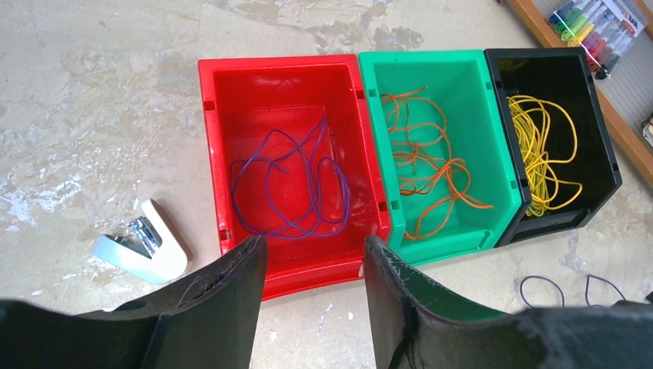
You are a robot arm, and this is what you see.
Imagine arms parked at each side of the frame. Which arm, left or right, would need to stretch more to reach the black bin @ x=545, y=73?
left

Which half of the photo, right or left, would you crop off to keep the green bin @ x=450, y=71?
left

